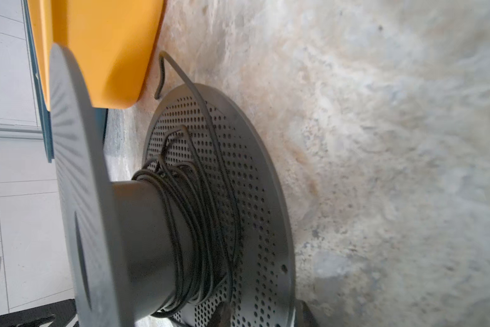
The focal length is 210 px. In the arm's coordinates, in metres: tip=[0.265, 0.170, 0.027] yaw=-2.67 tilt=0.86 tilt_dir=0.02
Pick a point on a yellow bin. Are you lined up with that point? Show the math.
Yellow bin: at (104, 22)
Spot straight below the gripper: (276, 302)
Gap right in the picture ≈ -0.113 m
Gap up in the picture ≈ 0.146 m
Picture right, in the arm's axes = (cos(yaw), sin(yaw)) = (cos(-2.67), sin(-2.67)) = (-0.891, -0.454)
Picture up, in the arm's axes = (-sin(yaw), cos(yaw)) = (0.454, -0.891)
Move = gap right × picture right + gap up × picture up = -0.113 × (-0.891, -0.454) + 0.146 × (0.454, -0.891) = (0.167, -0.079) m
Goal = tip + move = (0.265, 0.170) + (0.167, -0.079) = (0.432, 0.091) m
Distance to move = √(0.167² + (-0.079)²) = 0.185 m
Lined up (within 0.02 m)? 0.185 ≥ 0.02, so no
